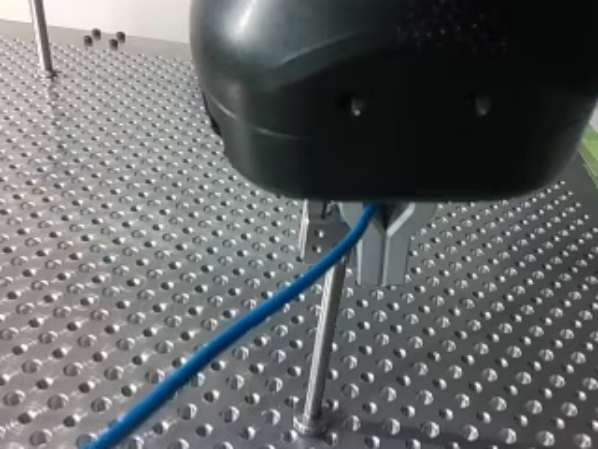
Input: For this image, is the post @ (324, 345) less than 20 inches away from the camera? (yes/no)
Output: yes
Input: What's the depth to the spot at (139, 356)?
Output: 12.0 inches
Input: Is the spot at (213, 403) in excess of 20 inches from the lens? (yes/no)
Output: no
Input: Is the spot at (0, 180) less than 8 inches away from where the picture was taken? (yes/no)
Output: no
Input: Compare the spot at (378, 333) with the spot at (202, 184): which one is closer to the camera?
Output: the spot at (378, 333)
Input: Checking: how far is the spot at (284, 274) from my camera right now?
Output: 14.6 inches
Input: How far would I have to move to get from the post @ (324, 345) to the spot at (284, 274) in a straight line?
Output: 5.1 inches
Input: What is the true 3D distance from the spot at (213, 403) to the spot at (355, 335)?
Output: 3.6 inches
